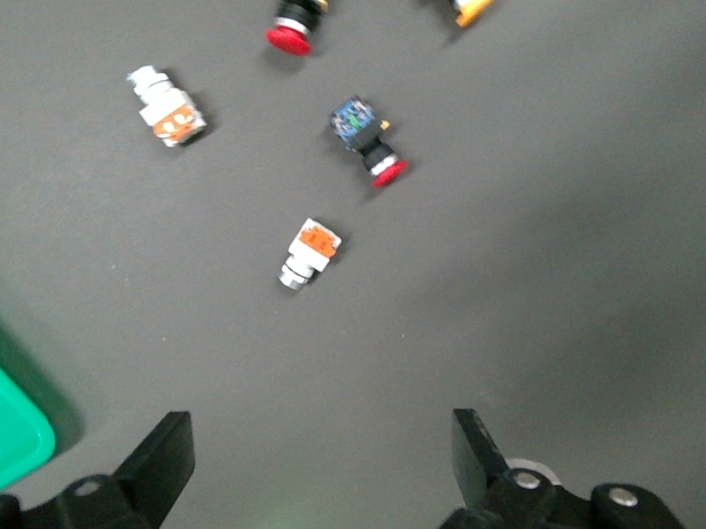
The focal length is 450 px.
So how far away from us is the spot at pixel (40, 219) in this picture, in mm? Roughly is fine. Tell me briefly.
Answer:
The camera is 417 mm from the spot at pixel (40, 219).
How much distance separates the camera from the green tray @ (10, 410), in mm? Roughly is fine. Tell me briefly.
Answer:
Estimated at 456 mm.
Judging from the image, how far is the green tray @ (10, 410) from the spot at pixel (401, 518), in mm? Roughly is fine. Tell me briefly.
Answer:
About 445 mm, straight-line.
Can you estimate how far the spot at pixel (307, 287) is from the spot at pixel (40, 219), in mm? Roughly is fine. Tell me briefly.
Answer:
I get 261 mm.
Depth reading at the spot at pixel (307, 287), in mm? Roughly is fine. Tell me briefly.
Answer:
Roughly 449 mm from the viewpoint.
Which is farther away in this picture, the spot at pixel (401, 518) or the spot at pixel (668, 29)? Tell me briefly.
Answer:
My answer is the spot at pixel (401, 518).
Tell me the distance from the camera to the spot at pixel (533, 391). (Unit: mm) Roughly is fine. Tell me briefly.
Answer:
Looks like 489 mm.
